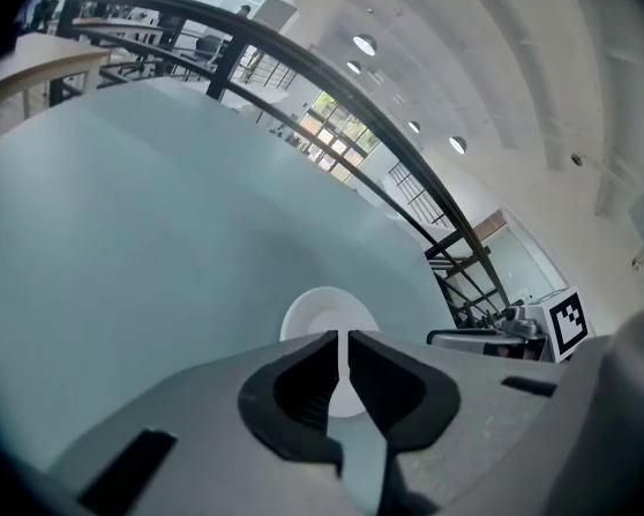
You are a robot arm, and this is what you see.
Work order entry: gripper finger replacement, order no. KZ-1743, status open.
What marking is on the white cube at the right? A black and white square-grid marker
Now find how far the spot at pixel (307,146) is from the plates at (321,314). 28.2 feet
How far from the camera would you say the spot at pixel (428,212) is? 16.0 feet
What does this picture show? A gripper with black fingers is held over a pale table with a round white dish on it, in a bright room with black railings and ceiling lights.
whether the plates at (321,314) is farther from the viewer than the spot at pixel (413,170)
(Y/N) N
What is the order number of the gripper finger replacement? KZ-1743
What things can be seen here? A gripper, a round white dish, pale tables, black railings, windows, ceiling lights and a cube with a printed marker.
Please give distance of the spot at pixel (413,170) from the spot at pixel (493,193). 16.3 feet
